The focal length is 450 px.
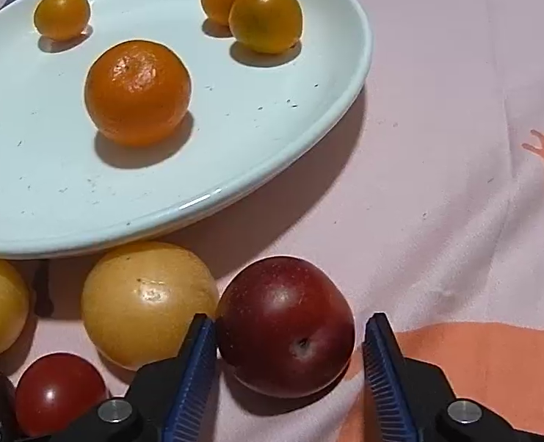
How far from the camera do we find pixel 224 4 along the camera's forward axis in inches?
9.03

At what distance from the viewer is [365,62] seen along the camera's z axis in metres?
0.17

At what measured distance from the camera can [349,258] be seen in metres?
0.15

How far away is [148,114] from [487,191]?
134 mm

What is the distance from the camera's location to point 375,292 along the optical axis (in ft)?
0.47

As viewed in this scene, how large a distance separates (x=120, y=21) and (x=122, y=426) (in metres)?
0.27

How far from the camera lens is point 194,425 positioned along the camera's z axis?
0.09 m

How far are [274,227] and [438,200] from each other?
6.4 centimetres

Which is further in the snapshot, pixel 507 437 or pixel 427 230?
pixel 427 230

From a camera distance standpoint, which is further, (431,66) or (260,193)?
(431,66)

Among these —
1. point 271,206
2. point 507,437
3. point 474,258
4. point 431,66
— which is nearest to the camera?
point 507,437

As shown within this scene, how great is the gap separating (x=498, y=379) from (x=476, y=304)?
0.089ft

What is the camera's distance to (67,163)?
7.40 inches

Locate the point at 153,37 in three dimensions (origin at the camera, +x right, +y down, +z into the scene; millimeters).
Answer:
(-73, -111, 253)

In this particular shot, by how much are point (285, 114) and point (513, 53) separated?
0.510 ft

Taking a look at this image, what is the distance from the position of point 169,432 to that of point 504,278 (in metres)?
0.12

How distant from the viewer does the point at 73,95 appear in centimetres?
22.2

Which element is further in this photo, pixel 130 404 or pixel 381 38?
pixel 381 38

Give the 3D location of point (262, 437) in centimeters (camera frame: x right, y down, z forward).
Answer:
(-0.3, 6.0, 11.7)

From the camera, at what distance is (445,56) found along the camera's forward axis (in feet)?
0.77

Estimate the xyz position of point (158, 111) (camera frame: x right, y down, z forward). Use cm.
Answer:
(-4.5, -4.3, 16.9)

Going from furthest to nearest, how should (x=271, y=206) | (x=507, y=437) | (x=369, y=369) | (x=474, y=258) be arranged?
(x=271, y=206), (x=474, y=258), (x=369, y=369), (x=507, y=437)

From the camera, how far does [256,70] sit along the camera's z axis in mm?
221
